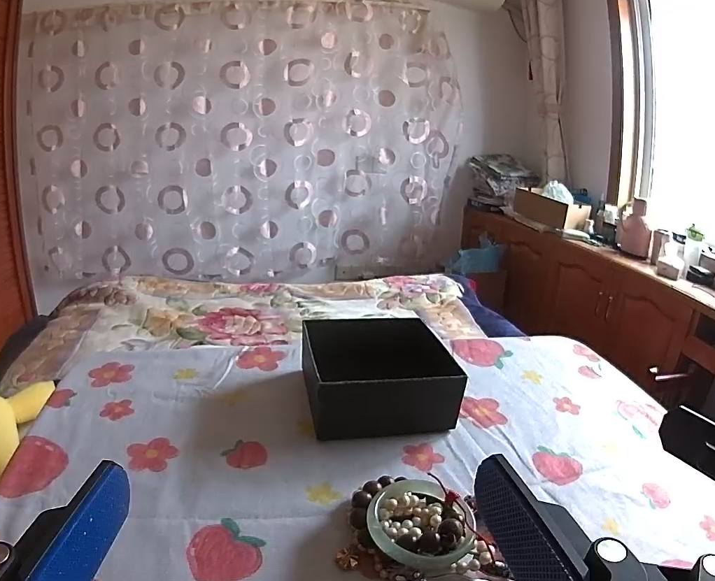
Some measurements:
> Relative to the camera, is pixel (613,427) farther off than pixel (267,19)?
Nope
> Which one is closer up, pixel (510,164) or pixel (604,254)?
Closer: pixel (604,254)
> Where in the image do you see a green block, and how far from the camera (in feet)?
There isn't a green block in this view.
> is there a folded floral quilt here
Yep
